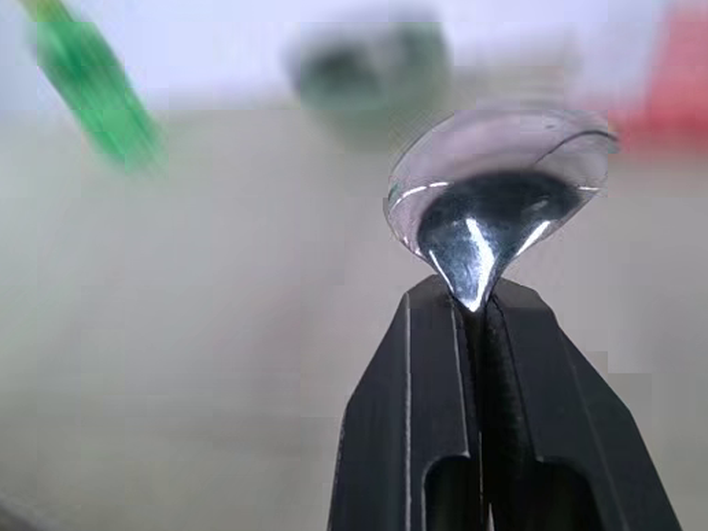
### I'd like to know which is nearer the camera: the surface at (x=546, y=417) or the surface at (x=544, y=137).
the surface at (x=546, y=417)

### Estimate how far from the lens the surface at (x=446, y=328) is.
3.0 inches

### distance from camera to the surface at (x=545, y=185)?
3.6 inches

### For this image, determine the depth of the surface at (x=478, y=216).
3.5 inches

